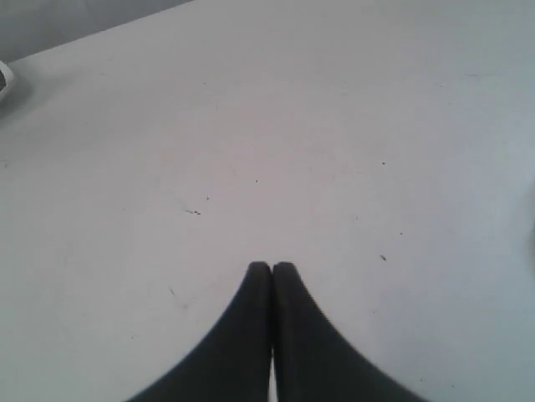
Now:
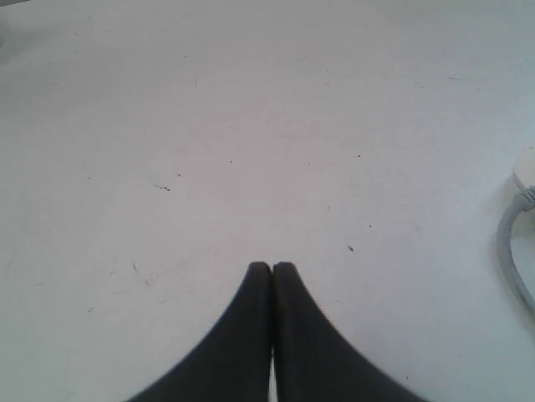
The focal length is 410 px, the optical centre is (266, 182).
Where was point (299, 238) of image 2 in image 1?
[329, 251]
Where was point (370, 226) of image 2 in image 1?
[400, 233]
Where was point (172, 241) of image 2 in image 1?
[205, 264]
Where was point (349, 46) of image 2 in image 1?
[363, 55]
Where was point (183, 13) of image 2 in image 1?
[199, 42]
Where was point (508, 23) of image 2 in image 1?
[524, 15]
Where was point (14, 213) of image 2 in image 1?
[56, 248]
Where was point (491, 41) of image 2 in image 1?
[509, 34]
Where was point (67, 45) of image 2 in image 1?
[94, 84]
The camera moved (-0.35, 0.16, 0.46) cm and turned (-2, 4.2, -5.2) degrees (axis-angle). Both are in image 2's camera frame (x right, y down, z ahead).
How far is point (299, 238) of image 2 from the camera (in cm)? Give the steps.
Same point in image 1: (329, 251)
Lens distortion: small
Corrected for the turn = (329, 251) rotated by (2, -4.2, 5.2) degrees = (293, 240)
Shift in x = 293 - 299 = -6 px, too small to triangulate
Depth: about 24.4 cm
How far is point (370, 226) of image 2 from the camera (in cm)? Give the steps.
Same point in image 1: (400, 233)
Lens distortion: small
Corrected for the turn = (400, 233) rotated by (2, -4.2, 5.2) degrees = (363, 228)
Shift in x = 363 - 370 = -7 px, too small to triangulate
Depth: about 24.4 cm
